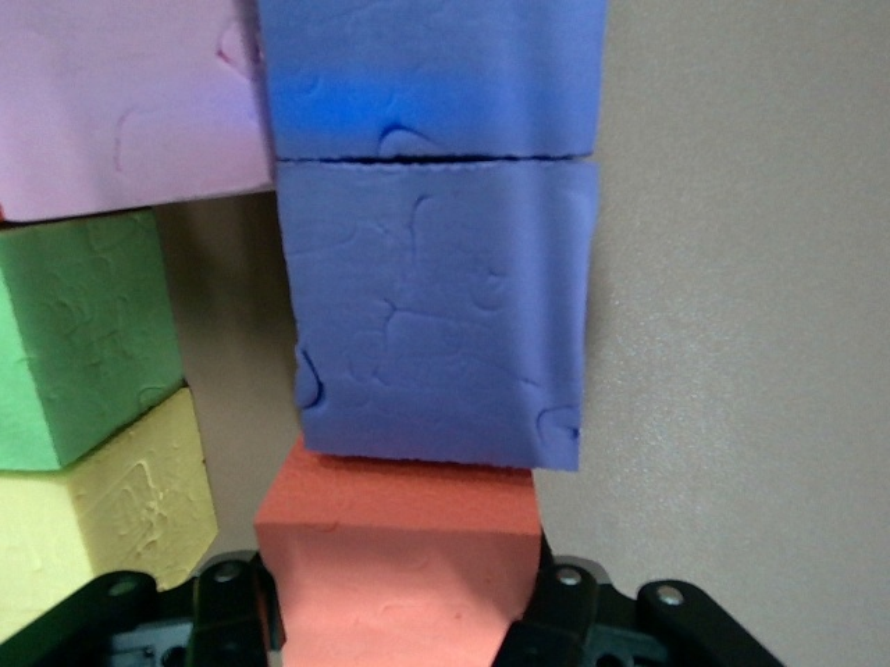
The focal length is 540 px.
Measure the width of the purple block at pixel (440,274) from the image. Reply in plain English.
Maybe 57 mm.
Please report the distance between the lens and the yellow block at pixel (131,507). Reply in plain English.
Close to 156 mm.
